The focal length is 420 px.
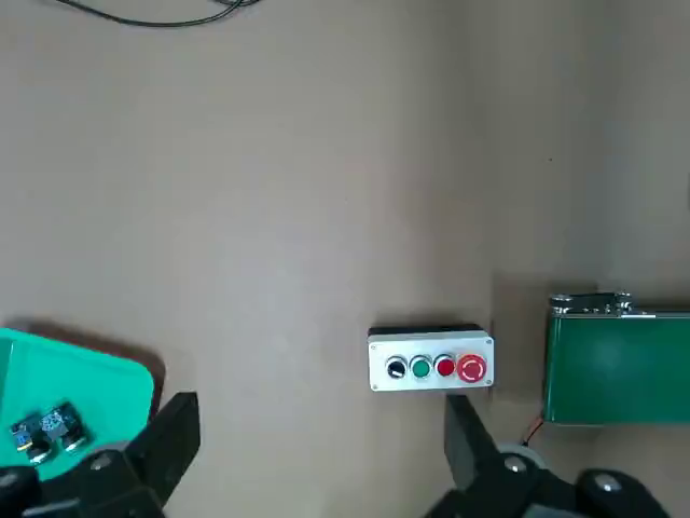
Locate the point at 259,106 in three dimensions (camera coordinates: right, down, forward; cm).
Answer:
(-12.5, -22.7, 59.7)

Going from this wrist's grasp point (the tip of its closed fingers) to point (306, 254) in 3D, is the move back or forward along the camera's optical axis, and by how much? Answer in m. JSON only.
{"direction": "forward", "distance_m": 0.469}

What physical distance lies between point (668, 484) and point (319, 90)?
2.659 ft

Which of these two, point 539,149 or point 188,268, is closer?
point 539,149

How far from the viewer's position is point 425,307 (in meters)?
0.630

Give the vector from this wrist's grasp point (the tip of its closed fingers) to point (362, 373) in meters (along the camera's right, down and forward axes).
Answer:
(0.033, 0.118, 0.492)

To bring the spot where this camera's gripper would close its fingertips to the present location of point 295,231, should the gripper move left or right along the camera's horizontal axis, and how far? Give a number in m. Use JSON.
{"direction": "left", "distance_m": 0.067}

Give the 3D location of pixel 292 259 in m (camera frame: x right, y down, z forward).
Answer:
(-0.081, -0.008, 0.626)

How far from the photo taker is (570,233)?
1.996ft

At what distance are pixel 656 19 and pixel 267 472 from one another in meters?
0.872

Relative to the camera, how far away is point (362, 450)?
665mm

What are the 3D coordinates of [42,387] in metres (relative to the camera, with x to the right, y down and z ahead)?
(-0.489, 0.198, 0.666)

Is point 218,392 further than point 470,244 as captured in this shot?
Yes

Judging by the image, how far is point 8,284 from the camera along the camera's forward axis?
64.5cm

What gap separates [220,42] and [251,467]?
650mm

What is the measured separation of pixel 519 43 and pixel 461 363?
17.55 inches

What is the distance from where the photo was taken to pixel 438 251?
2.028 feet

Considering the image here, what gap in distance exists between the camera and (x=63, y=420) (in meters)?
0.647

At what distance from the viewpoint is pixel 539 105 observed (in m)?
0.585

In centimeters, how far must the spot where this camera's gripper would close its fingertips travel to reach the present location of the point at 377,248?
47.3

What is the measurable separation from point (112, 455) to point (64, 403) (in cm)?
71.7

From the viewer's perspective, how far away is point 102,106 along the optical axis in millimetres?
604

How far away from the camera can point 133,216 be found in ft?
2.051

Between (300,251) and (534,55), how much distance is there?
1.411ft
